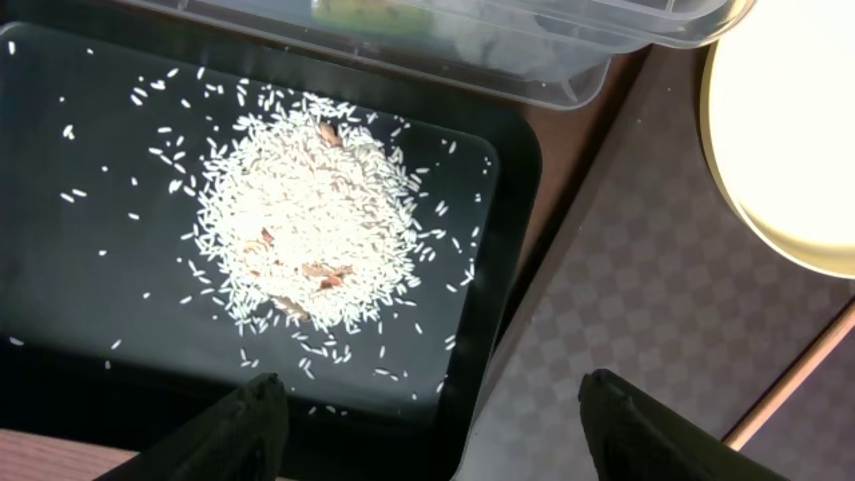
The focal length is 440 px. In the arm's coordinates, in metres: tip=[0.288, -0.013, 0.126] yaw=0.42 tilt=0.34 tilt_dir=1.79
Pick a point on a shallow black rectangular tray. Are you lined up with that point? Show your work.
Shallow black rectangular tray: pixel (116, 406)
Spot straight below the gripper: (411, 273)
Error right in the picture ≈ -0.151 m
Error up in the picture ≈ -0.067 m
Picture right, in the arm's axes = (cos(yaw), sin(yaw)) = (cos(0.42), sin(0.42)) = (0.913, 0.408)
Picture up, in the arm's axes = (-sin(yaw), cos(yaw)) = (-0.408, 0.913)
Move = error right · picture right + error up · picture up = -0.151 · (0.913, 0.408) + (-0.067) · (-0.408, 0.913) = (-0.111, -0.123) m
New position = tip + move = (0.288, -0.013) + (-0.111, -0.123) = (0.177, -0.136) m
Length of the move = √((-0.111)² + (-0.123)²) = 0.166 m
Lined up (within 0.02 m)? 0.166 ≥ 0.02, so no
